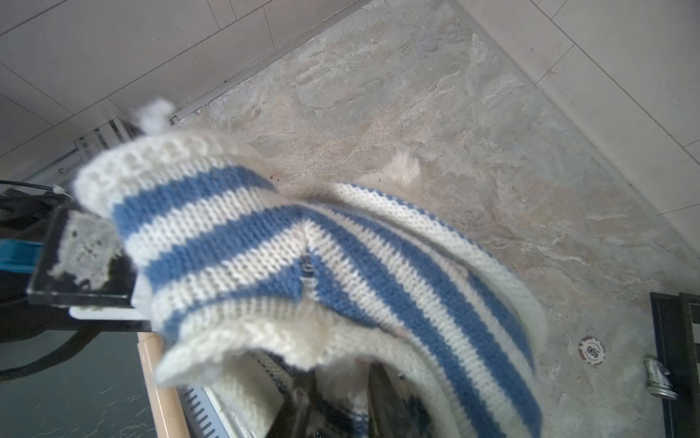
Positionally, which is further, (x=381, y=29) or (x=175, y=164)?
(x=381, y=29)

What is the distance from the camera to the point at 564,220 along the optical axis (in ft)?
1.473

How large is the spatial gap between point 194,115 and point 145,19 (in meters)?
0.139

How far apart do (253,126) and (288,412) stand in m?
0.502

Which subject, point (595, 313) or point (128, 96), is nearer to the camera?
point (595, 313)

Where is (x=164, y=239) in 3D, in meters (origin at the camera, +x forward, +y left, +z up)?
(0.063, 0.045, -0.001)

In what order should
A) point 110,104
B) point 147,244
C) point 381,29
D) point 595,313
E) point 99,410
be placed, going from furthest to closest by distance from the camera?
point 381,29, point 110,104, point 595,313, point 99,410, point 147,244

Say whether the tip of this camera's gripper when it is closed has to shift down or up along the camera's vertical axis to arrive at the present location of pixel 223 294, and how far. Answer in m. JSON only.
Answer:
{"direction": "up", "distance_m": 0.036}

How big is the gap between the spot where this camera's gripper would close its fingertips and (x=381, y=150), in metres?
0.439

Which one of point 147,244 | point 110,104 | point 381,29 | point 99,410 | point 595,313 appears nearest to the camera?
point 147,244

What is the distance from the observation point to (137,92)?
0.465 metres

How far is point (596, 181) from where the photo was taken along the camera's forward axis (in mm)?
464

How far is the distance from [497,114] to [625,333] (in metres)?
0.420

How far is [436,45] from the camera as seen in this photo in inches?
20.47

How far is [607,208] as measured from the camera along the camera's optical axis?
454 millimetres

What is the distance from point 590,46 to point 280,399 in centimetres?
67.5

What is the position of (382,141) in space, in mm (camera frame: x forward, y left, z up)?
(476, -88, 172)

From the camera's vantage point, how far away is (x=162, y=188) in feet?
0.211

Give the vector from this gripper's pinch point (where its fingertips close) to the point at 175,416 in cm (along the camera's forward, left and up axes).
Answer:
(26.0, 23.4, -19.3)

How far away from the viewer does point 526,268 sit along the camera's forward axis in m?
0.432

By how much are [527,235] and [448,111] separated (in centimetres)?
26.6

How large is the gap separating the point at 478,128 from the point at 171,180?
560 mm

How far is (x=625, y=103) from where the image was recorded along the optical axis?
1.408 ft

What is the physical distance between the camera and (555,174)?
0.466 meters

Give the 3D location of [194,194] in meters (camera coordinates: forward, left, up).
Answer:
(0.066, 0.039, 0.010)

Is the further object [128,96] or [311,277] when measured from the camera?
[128,96]

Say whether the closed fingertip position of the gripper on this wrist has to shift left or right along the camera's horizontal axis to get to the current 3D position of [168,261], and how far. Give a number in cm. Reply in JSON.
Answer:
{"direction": "left", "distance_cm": 4.2}
